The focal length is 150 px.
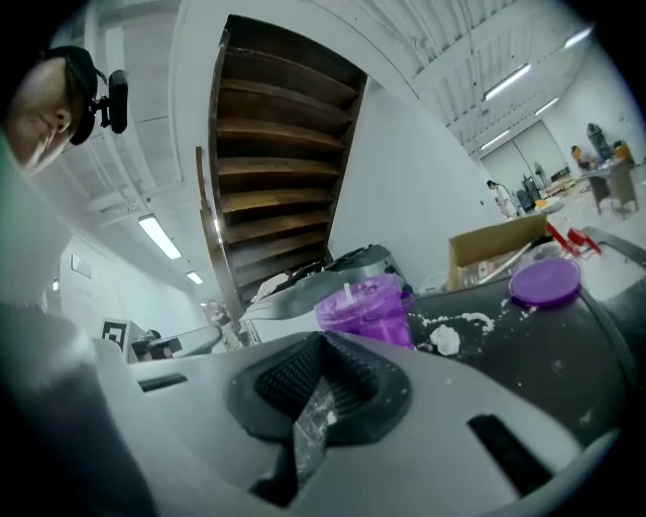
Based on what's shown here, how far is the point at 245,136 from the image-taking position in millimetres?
804

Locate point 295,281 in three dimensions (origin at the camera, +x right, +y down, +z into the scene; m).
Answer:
(-0.137, 0.126, 0.736)

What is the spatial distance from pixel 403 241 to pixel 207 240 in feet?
6.617

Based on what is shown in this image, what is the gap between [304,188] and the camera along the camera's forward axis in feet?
4.806

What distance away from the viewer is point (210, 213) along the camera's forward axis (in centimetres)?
128.2

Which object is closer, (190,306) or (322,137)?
(322,137)

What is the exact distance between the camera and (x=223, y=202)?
992 millimetres

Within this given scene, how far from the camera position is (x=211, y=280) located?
3888 millimetres

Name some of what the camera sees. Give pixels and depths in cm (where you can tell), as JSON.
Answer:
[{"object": "box", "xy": [500, 246]}, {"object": "tub", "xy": [365, 308], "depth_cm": 20.1}, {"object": "tabletop", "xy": [524, 352]}, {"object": "lid", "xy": [545, 284]}]

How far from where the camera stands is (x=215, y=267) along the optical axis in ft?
4.666

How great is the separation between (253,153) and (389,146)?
1.136 m

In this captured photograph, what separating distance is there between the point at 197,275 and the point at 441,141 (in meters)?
4.767

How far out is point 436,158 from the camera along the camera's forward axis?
0.894 meters

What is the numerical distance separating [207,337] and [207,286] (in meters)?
5.069

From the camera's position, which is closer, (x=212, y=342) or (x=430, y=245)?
(x=212, y=342)

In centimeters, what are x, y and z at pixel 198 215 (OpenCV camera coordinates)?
(-185.6, -59.8, 185.2)

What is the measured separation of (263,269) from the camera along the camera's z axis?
65.40 inches
